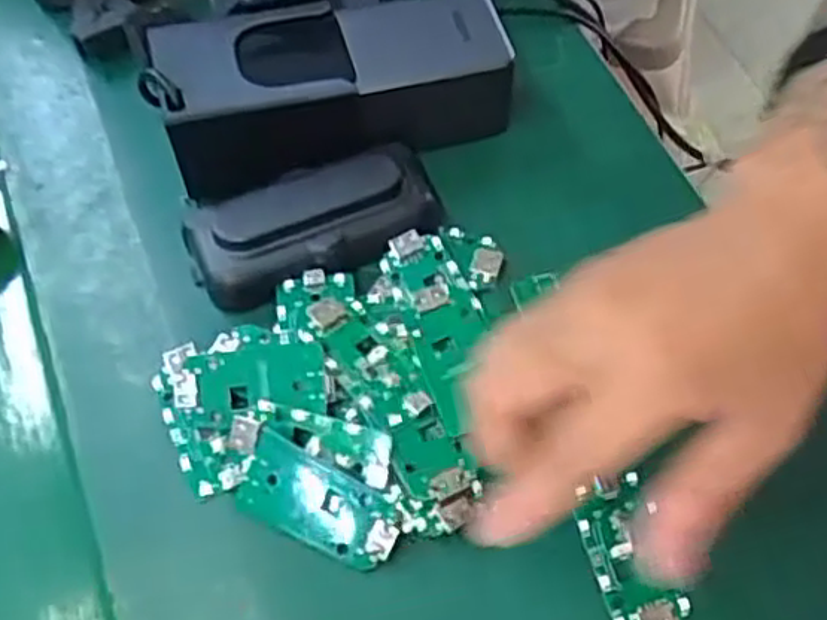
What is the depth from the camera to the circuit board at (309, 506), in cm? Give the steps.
Opposite edges: (253, 452), (404, 534)
True span across the view ≈ 6.4 cm
Apparent span = √((404 - 253)² + (534 - 452)²) = 172 px
Focal length ≈ 890 px
Depth = focal length × true span / apparent span = 890 × 6.4 / 172 = 33.1 cm
